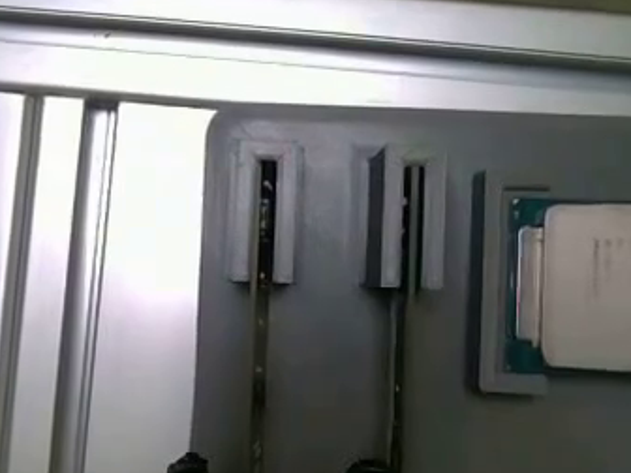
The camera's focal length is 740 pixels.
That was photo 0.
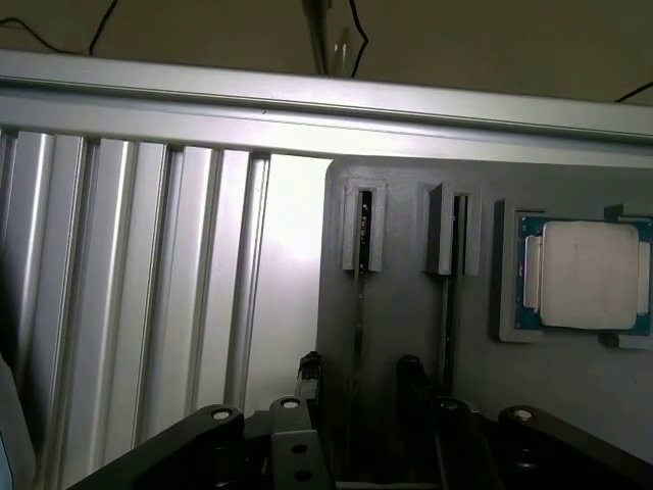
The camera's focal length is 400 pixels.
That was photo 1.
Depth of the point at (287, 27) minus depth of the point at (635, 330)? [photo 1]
approx. 92.5cm

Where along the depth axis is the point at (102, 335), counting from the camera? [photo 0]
approx. 20.2cm

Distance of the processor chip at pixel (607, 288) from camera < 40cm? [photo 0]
yes

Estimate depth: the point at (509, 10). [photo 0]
approx. 21.8cm

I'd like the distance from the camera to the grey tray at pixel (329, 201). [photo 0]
approx. 20.6cm

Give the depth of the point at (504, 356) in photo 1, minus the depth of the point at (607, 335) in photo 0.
-2.7cm

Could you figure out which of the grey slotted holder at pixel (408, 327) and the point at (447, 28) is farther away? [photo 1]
the point at (447, 28)

